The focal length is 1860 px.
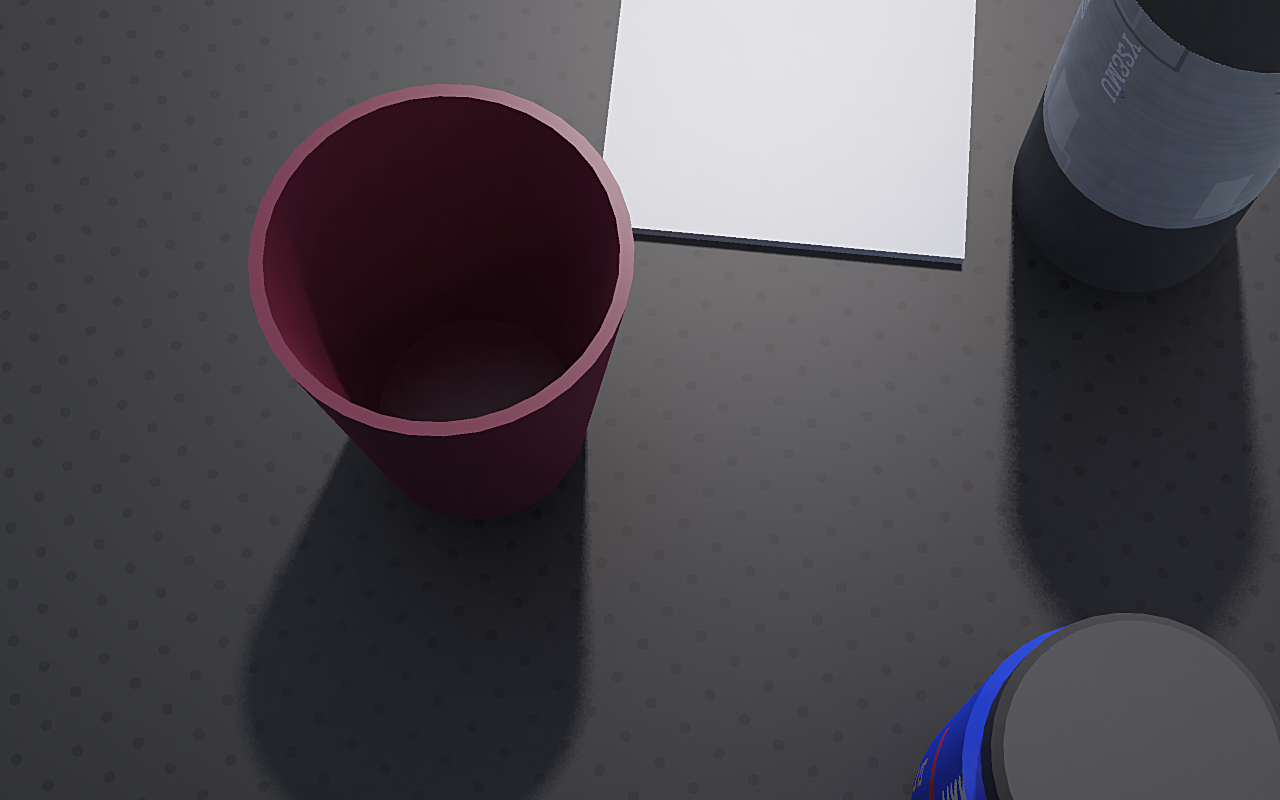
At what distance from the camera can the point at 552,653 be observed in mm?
460

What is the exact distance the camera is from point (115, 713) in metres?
0.454

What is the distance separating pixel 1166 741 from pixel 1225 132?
0.456 ft

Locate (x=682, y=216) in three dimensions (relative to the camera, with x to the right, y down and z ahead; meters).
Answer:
(0.011, -0.049, 0.497)

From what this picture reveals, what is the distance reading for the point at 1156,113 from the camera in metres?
0.412

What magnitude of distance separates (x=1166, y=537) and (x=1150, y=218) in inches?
3.21

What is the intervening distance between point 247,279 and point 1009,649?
22.0 centimetres

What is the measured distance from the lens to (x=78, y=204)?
1.643 ft

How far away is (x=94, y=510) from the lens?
47.2cm

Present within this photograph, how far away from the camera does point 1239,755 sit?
0.353 m

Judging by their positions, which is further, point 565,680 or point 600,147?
point 600,147

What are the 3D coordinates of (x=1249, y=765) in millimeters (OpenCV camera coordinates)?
(116, 69, 353)

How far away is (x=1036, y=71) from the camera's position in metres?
0.517

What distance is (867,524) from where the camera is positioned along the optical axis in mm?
472

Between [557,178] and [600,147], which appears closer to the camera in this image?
[557,178]

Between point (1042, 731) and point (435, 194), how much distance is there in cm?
18.4

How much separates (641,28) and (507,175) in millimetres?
111

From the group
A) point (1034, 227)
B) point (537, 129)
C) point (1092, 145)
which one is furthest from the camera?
point (1034, 227)

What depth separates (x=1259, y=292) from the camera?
0.494 meters

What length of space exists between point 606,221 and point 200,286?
5.70 inches

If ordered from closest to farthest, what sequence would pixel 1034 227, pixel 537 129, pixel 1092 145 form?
1. pixel 537 129
2. pixel 1092 145
3. pixel 1034 227

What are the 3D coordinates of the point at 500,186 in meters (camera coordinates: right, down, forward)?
(-0.032, -0.049, 0.428)

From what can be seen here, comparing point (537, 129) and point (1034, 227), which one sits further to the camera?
point (1034, 227)
